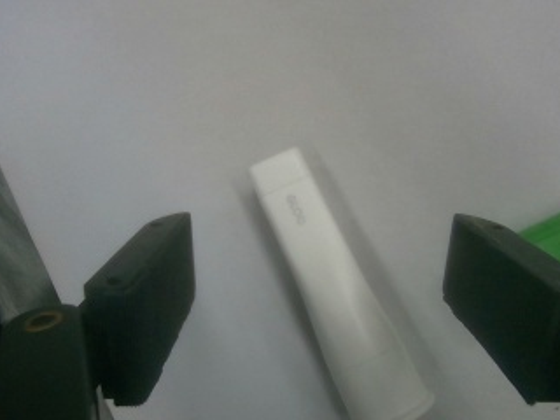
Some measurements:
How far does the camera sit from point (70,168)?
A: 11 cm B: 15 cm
B

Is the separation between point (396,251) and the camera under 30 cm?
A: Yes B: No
A

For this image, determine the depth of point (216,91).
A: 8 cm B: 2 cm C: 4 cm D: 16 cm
D

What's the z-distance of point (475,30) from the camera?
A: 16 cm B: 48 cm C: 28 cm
A

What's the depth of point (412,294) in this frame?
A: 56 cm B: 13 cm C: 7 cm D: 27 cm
B

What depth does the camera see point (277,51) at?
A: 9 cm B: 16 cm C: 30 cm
B

